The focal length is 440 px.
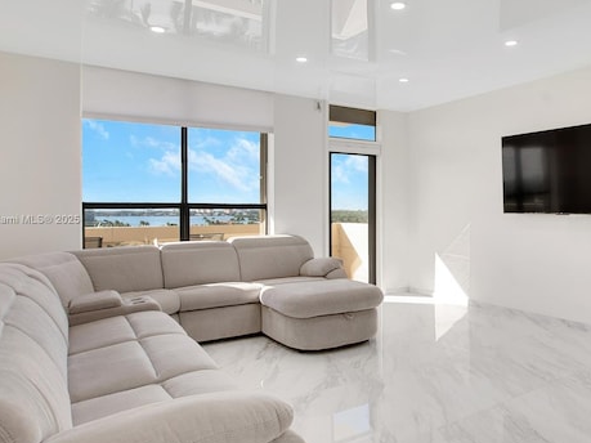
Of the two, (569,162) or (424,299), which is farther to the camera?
(424,299)

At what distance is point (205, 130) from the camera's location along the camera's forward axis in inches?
199

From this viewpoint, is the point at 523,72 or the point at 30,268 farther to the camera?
the point at 523,72

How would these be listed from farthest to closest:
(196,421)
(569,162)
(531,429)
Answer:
1. (569,162)
2. (531,429)
3. (196,421)

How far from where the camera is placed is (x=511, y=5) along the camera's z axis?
9.34 feet

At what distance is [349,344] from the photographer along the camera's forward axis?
12.0 feet

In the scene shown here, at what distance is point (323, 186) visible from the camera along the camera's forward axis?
5585 mm

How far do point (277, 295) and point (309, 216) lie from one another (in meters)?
1.97

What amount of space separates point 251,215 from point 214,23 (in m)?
2.45

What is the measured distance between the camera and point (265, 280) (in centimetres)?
457

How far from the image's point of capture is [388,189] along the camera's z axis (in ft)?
20.1

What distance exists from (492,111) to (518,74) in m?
0.71

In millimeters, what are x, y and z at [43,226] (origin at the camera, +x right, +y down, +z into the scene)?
(-2283, 41, 4211)

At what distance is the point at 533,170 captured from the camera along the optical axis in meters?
4.47

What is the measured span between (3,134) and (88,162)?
71 centimetres

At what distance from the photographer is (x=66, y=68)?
4293mm

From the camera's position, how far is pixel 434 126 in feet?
19.1

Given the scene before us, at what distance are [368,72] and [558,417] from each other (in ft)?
11.1

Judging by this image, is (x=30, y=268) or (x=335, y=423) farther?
(x=30, y=268)

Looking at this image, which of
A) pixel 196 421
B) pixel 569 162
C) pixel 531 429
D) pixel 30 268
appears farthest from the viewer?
pixel 569 162

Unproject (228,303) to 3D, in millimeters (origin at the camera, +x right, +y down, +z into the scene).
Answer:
(-575, 711, 3911)

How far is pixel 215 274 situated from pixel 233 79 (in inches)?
82.6

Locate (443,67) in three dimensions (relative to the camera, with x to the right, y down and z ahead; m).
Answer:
(1.43, -1.49, 4.20)
